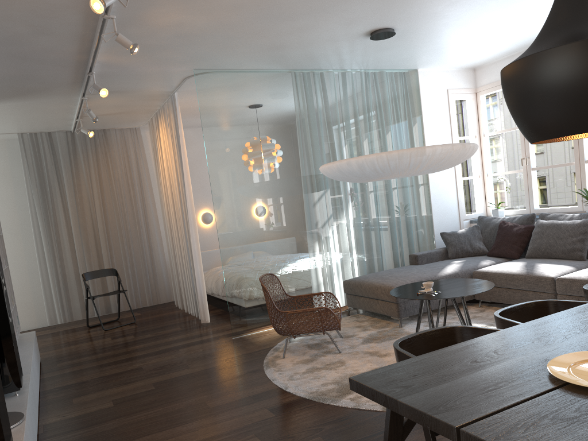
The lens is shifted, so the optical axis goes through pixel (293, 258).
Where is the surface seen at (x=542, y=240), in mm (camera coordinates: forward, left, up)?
(5247, -2566, 190)

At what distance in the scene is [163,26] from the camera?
3.87 m

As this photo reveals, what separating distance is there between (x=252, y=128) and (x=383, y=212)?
6.26ft

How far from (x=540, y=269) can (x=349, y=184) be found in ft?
7.44

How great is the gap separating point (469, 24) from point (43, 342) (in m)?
6.08

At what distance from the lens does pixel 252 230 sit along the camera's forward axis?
5.44 meters

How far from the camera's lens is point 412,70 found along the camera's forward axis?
6.29m

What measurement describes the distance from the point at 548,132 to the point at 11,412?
3076 millimetres

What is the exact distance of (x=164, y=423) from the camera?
3.37 m

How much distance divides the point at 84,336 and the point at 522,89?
6.28 meters

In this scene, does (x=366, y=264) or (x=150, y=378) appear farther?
(x=366, y=264)

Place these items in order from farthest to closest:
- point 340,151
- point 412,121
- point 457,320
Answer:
point 412,121 > point 340,151 > point 457,320

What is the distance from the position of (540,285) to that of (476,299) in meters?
0.82

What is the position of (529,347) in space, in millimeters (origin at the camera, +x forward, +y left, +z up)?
(1907, -885, -334)

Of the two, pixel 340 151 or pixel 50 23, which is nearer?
pixel 50 23

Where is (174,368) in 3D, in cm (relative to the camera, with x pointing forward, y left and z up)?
(457, 107, -99)

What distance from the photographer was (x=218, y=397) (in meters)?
3.73

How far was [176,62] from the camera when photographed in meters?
4.81

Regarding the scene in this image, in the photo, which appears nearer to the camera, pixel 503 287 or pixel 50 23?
pixel 50 23

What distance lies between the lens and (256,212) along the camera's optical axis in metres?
5.46

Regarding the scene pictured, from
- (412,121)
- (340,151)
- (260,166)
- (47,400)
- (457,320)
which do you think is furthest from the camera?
(412,121)

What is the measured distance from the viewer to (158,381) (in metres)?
4.27

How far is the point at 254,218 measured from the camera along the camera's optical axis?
214 inches
